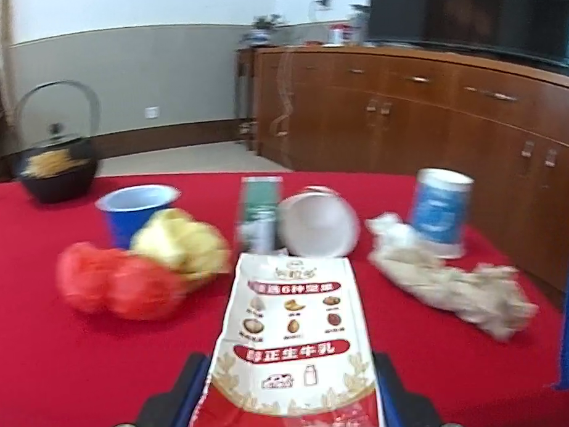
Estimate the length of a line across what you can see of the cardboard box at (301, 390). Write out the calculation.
True size ≈ 4.8 cm
Endpoints: (205, 386), (379, 394)
Size in pixels = √((379 - 205)² + (394 - 386)²) = 174 px
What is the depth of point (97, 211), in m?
0.488
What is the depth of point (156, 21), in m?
2.199
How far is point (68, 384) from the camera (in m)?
0.220
